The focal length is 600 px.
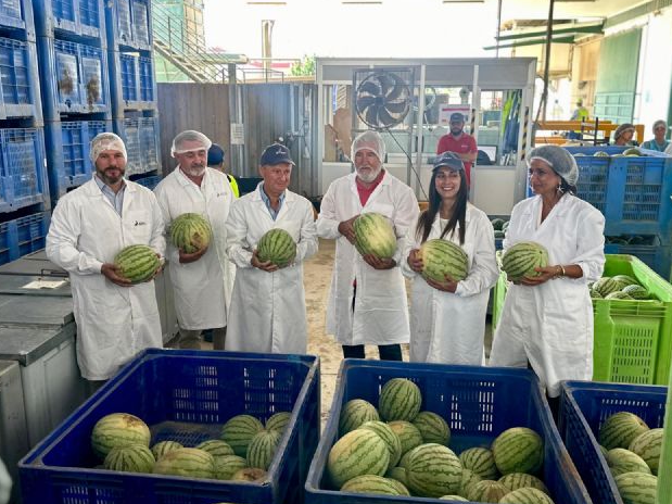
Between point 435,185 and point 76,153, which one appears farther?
point 76,153

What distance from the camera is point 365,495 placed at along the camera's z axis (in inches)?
65.4

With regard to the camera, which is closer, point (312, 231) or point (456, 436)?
point (456, 436)

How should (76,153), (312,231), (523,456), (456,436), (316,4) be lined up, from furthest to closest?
(316,4) → (76,153) → (312,231) → (456,436) → (523,456)

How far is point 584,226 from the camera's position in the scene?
9.97ft

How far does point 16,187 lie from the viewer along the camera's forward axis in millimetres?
4160

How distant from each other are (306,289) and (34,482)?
523 cm

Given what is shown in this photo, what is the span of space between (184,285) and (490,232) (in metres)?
2.06

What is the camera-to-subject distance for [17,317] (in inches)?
118

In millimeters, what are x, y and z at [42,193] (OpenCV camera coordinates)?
(-2170, -430, 4445)

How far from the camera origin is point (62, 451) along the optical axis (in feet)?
6.75

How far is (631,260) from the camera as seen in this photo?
4.56 metres

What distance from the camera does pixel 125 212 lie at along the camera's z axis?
3.33m

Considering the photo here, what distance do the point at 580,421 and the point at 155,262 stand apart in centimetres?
226

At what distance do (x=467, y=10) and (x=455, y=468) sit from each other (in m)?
16.4

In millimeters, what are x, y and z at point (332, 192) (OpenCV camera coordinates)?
(-22, -395, 3990)

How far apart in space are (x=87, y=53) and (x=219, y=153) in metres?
1.33

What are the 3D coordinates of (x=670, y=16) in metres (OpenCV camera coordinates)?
(7.40, -5.20, 13.21)

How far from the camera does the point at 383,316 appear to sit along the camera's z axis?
12.7 ft

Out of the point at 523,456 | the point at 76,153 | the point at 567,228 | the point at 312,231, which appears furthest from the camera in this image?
the point at 76,153

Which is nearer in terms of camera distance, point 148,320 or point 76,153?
point 148,320

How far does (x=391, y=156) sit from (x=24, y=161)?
678 cm

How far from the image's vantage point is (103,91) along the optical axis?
17.1 ft
